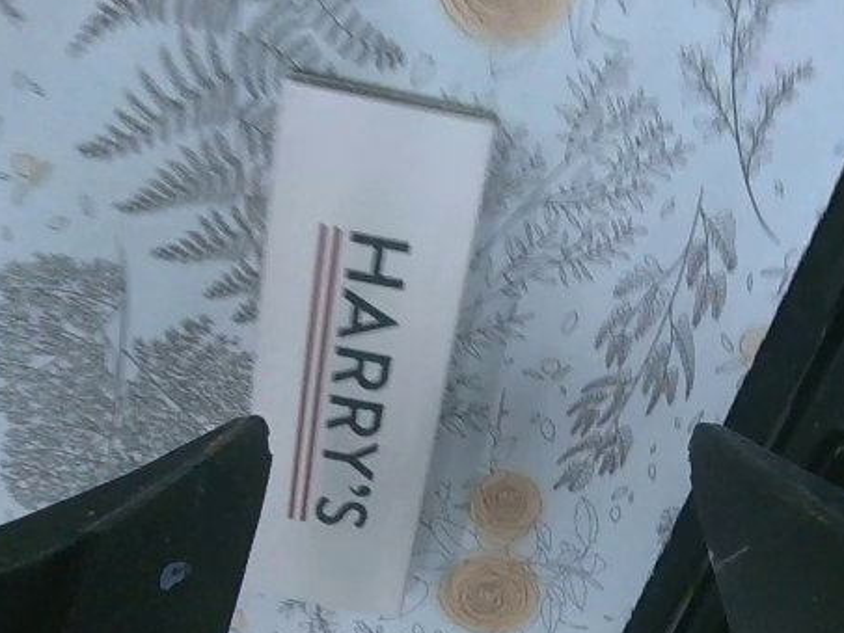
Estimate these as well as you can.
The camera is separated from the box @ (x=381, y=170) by 0.190 m.
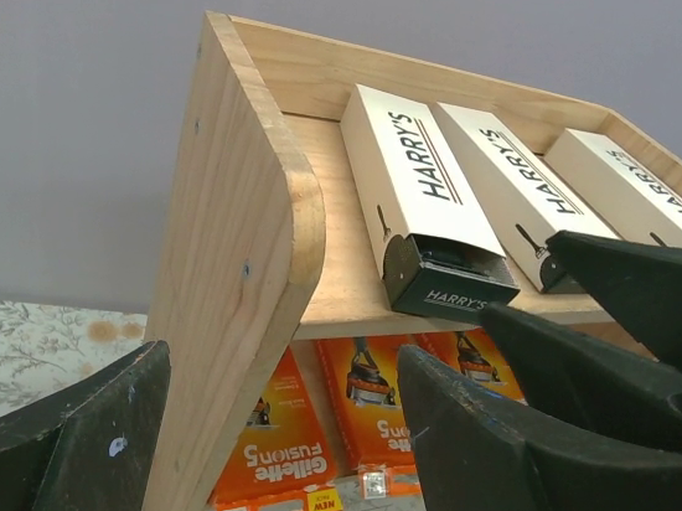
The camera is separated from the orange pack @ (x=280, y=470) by 0.367 m.
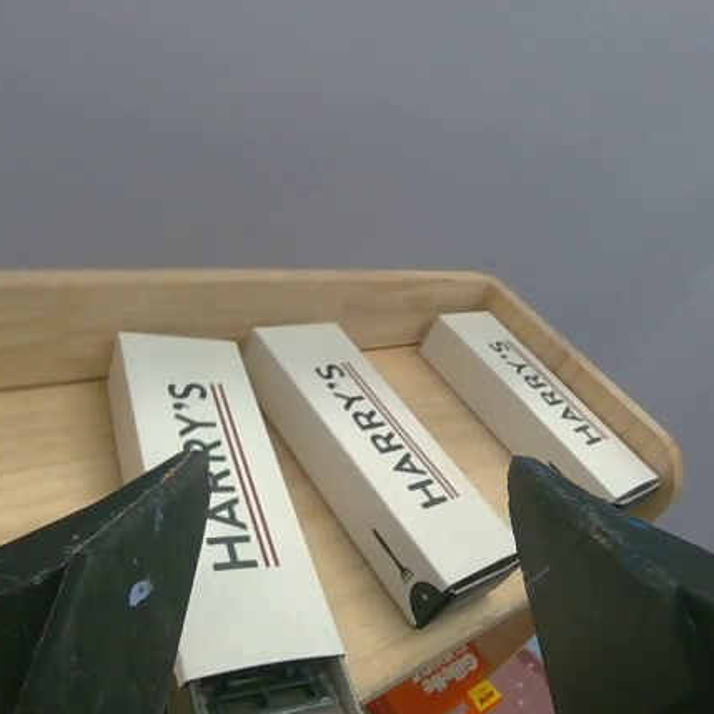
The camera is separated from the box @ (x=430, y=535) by 0.278 m.
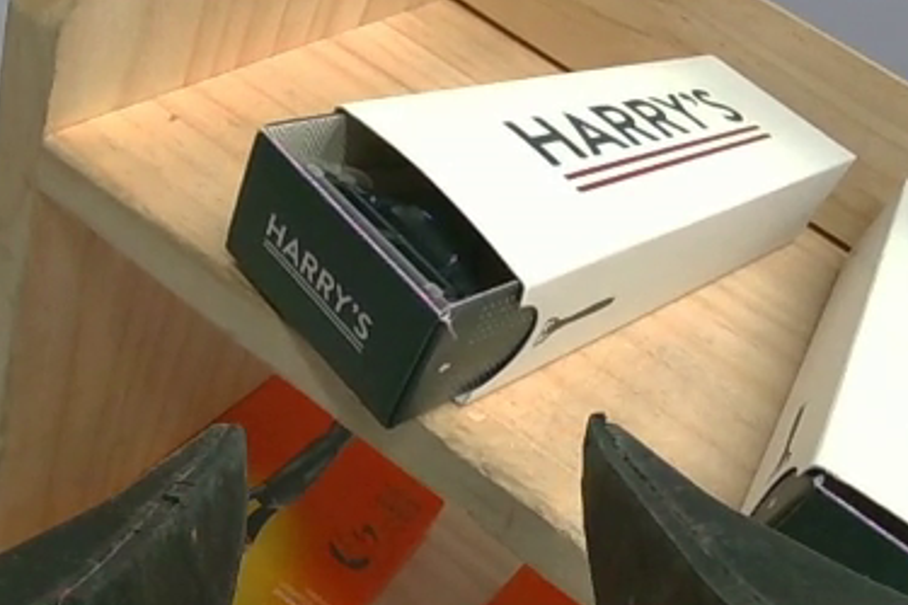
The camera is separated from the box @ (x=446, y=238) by 0.185 m.
